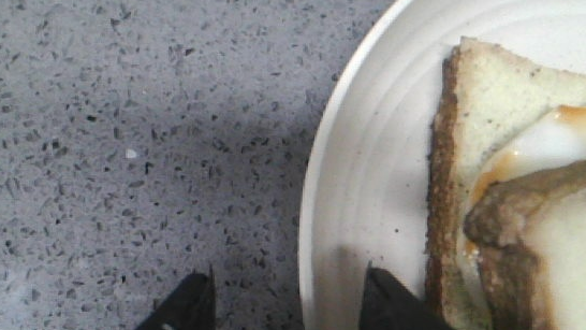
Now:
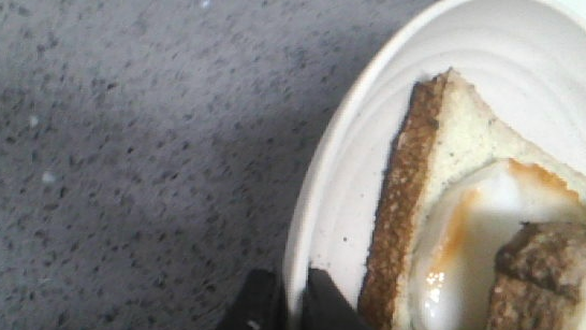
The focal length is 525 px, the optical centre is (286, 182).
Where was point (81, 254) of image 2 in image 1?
[170, 232]
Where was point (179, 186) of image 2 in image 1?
[271, 151]
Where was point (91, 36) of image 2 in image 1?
[164, 1]
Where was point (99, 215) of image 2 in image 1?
[186, 189]
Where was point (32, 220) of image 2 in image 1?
[118, 200]
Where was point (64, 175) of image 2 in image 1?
[148, 150]
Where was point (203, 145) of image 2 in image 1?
[294, 103]
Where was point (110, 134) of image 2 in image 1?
[191, 102]
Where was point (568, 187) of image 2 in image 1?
out of view
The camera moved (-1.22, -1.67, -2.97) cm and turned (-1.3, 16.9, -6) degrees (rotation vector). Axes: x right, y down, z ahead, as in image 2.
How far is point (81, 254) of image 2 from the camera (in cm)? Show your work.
Match in image 1: (170, 232)
Lens distortion: small
With the camera's turn undone = (170, 232) rotated by (1.3, -16.9, 6) degrees = (-13, 203)
Shift in x = -13 - 81 = -94 px
Pixels from centre = -13 - 286 = -299 px
Depth = (focal length * move right - pixels from centre * move ahead) / shift = (525 * (-1.22) - (-299) * (-2.97)) / (-94) = (-640.5 - 888.03) / (-94) = -1528.53 / (-94) = 16.3 cm
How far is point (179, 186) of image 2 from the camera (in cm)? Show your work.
Match in image 1: (271, 151)
Lens distortion: small
With the camera's turn undone = (271, 151) rotated by (1.3, -16.9, 6) degrees = (114, 127)
Shift in x = 114 - 179 = -65 px
Pixels from centre = 114 - 286 = -172 px
Depth = (focal length * move right - pixels from centre * move ahead) / shift = (525 * (-1.22) - (-172) * (-2.97)) / (-65) = (-640.5 - 510.84) / (-65) = -1151.34 / (-65) = 17.7 cm
